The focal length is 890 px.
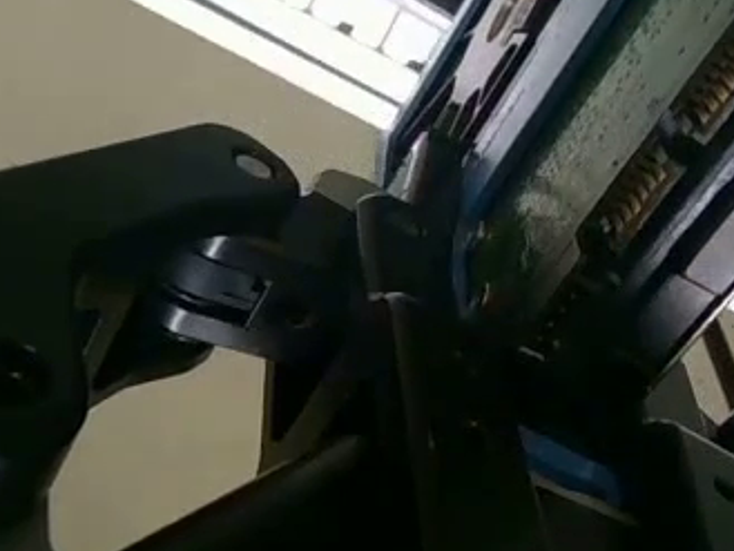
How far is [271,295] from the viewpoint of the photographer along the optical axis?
0.11 m

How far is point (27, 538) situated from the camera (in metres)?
0.07

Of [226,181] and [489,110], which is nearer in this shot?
[226,181]

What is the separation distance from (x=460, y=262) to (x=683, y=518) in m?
0.05

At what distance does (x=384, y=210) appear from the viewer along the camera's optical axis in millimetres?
125

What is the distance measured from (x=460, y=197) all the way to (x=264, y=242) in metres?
0.04

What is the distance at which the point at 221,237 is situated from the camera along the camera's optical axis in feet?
0.35

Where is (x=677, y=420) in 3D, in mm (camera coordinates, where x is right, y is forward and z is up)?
(42, 115, -19)

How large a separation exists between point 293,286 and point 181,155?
0.02 meters

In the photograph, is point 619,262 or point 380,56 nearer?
point 619,262

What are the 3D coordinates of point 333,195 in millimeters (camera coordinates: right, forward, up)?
(-5, 129, 12)

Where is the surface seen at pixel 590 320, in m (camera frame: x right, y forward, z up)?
(0.028, 0.107, -0.006)

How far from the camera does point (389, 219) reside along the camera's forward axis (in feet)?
0.41

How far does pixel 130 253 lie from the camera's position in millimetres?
96

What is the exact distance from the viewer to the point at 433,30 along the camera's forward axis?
0.44m

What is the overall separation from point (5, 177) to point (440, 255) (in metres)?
0.06

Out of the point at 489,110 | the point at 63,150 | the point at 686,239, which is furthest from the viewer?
the point at 63,150

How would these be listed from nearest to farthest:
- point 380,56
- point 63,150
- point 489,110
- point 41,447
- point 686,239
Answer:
point 41,447
point 686,239
point 489,110
point 380,56
point 63,150

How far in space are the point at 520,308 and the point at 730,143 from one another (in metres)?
0.03

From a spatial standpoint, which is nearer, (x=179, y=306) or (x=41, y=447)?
(x=41, y=447)

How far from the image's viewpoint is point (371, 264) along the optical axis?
0.11m

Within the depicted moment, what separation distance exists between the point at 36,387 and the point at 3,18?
4.586ft

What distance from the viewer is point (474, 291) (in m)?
0.12
